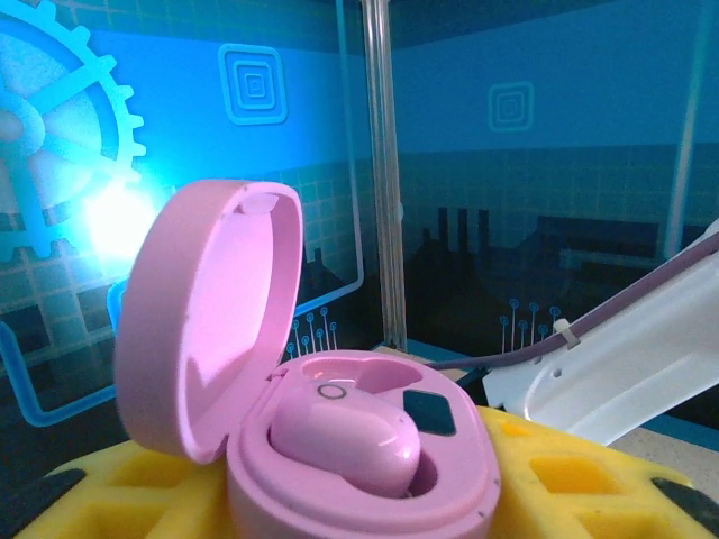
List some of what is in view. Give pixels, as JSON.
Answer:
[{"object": "socket", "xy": [337, 366]}, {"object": "case", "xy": [371, 494]}]

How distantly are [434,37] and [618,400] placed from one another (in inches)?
28.12

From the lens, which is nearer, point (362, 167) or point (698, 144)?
point (698, 144)

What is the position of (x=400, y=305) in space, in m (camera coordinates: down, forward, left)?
(0.082, 0.974, -0.091)

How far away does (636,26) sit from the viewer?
57.2 centimetres

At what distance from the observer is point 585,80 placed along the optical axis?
62.9cm

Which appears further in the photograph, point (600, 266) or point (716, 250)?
point (600, 266)

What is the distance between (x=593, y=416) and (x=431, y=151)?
2.202ft

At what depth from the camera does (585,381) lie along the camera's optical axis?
0.742 ft

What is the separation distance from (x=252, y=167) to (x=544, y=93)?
1.541 ft

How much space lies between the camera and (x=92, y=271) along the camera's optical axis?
54.3cm

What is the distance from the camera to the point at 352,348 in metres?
0.928

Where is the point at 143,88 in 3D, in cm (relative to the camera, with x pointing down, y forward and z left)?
(-23.3, 55.9, 27.9)

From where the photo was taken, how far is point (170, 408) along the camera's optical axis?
5.7 cm

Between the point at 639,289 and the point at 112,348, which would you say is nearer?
the point at 639,289

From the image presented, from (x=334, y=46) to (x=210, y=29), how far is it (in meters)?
0.241

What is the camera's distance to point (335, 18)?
772mm

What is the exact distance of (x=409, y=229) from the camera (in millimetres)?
915
